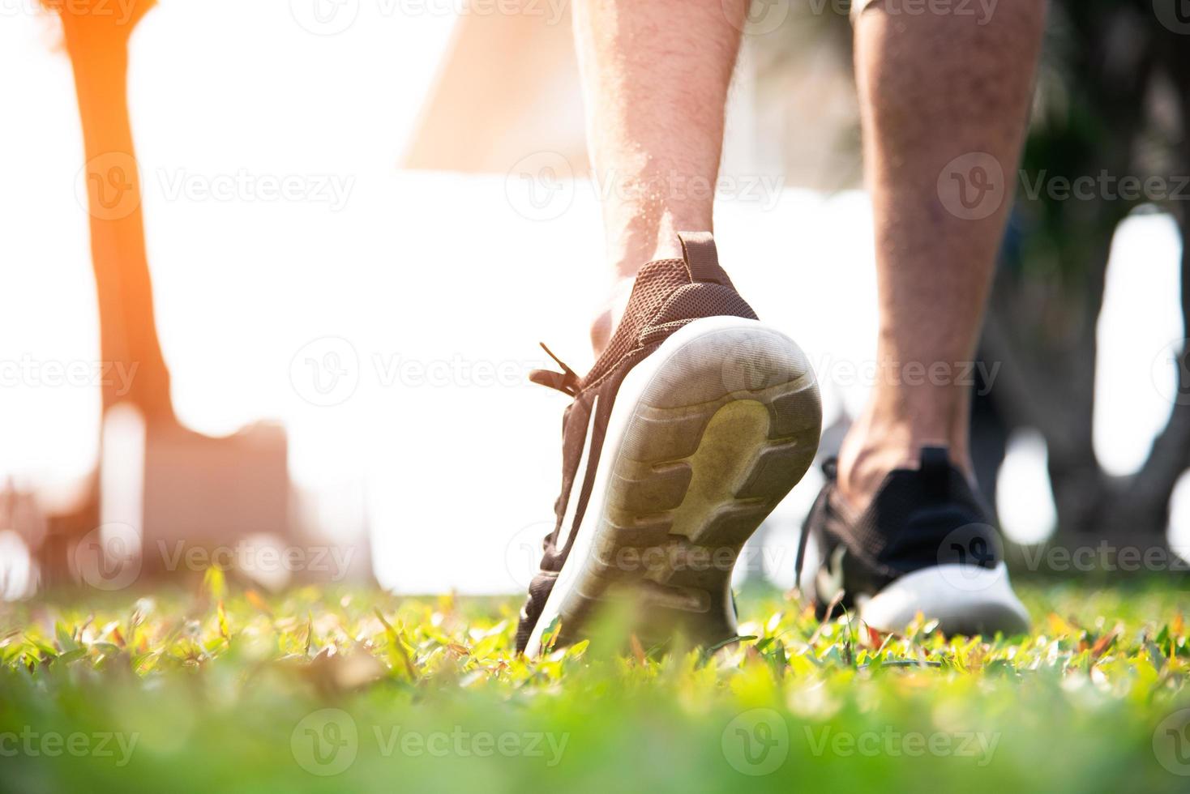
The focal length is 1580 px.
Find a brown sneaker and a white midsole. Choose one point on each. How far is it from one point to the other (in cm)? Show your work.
Brown sneaker: at (670, 457), depth ≈ 72.7 cm
White midsole: at (613, 453), depth ≈ 72.8 cm
Gap in the image plane ≈ 2.6 cm
Depth gap = 72.8 - 72.7 = 0.1 cm
Distance = √(gap in the image plane² + depth gap²) = √(2.6² + 0.1²) = 2.6 cm
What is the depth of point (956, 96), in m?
0.960
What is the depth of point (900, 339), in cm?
96.0
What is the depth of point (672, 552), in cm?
74.8
